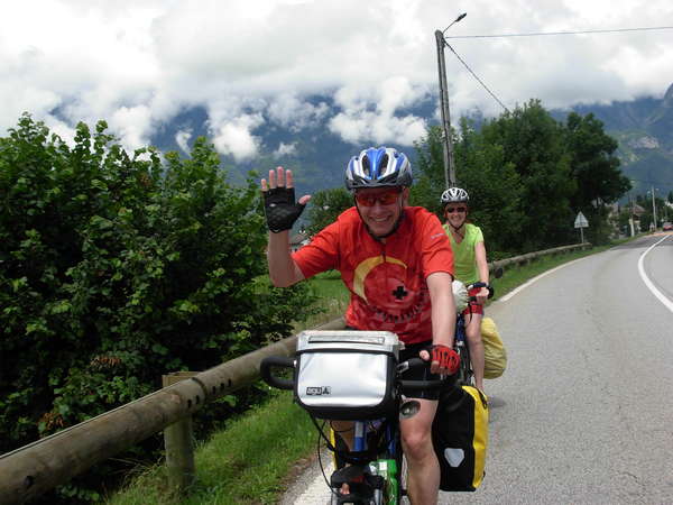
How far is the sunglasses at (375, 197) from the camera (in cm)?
236.0
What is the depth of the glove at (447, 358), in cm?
213.0
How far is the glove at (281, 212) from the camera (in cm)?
222.0
